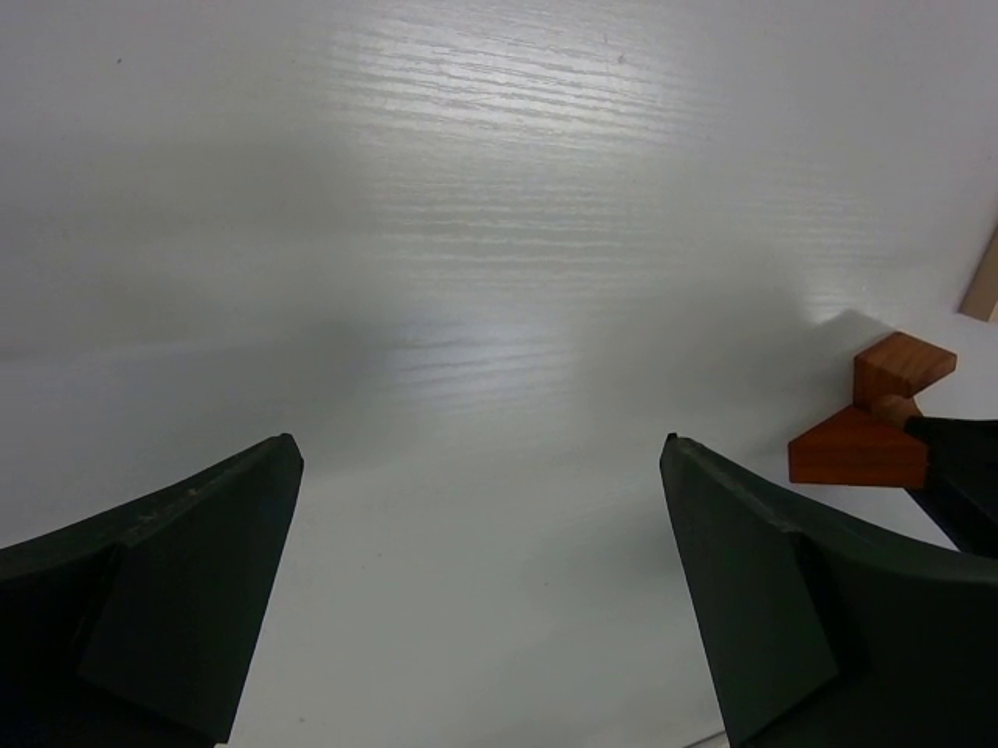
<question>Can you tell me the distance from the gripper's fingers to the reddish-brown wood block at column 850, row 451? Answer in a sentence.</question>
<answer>From the fingertips, the distance to the reddish-brown wood block at column 850, row 451 comes to 22.5cm.</answer>
